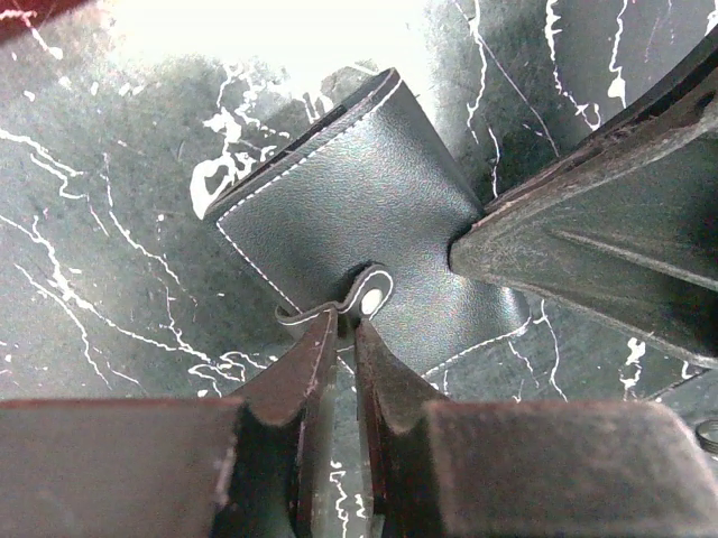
Input: Tell me how far into the scene the point at column 689, row 83 sits, measured from the camera.
[A] 10.7 centimetres
[B] 22.7 centimetres
[C] 48.1 centimetres
Output: A
Input: What depth would a depth sensor at the camera report for the point at column 578, row 322?
[A] 32.1 centimetres
[B] 20.5 centimetres
Output: B
Input: I want to know how far the point at column 443, row 427 is from the camera.
[A] 6.8 centimetres
[B] 2.0 centimetres
[C] 3.7 centimetres
[D] 1.1 centimetres
Output: C
Input: Which object, the point at column 475, row 178 or the point at column 661, row 204, has more distance to the camera?
[A] the point at column 661, row 204
[B] the point at column 475, row 178
Output: B
